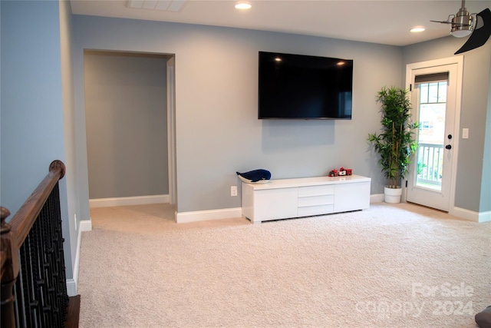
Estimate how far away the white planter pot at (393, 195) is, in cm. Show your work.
Opposite edges: (384, 194), (401, 194)
Physical size ≈ 26.7 cm
Size in the image = 401 - 384 = 17 px
Focal length ≈ 380 px
Distance = focal length · physical size / size in the image = 380 · 26.7 / 17 = 596.8 cm
